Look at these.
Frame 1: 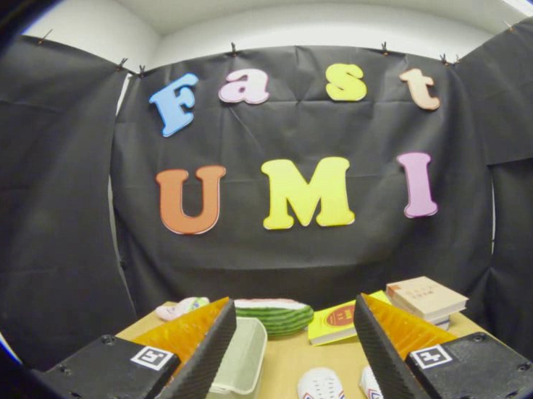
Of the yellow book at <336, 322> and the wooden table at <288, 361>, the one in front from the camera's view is the wooden table.
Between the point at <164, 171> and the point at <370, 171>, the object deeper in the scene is the point at <164, 171>.
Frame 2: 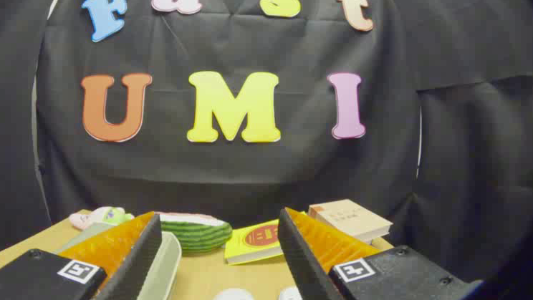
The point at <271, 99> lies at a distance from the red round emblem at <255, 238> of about 58.7 centimeters.
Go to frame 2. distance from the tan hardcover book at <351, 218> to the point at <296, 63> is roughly 70.6 centimeters
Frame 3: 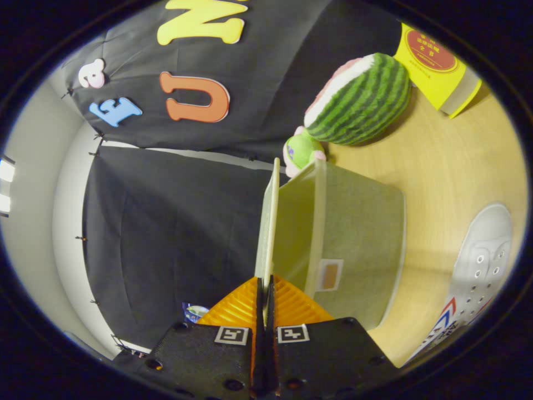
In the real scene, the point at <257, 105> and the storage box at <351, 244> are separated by 63.8 centimeters, point to point.
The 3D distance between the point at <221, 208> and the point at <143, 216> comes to 46.8 centimeters.
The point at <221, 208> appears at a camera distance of 94.8 centimeters.
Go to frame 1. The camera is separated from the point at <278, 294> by 88.6 centimeters.
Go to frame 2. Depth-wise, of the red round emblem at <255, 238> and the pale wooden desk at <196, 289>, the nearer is the pale wooden desk.
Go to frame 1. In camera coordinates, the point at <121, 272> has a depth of 95.4 centimeters.
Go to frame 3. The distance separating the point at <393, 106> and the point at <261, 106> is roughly 51.0 centimeters.
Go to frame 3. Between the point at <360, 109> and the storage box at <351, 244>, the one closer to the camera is the storage box at <351, 244>.
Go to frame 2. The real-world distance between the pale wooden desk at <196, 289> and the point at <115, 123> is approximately 78.5 centimeters.
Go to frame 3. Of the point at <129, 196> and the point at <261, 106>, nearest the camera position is the point at <261, 106>.
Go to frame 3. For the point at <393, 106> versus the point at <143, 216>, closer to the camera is the point at <393, 106>.
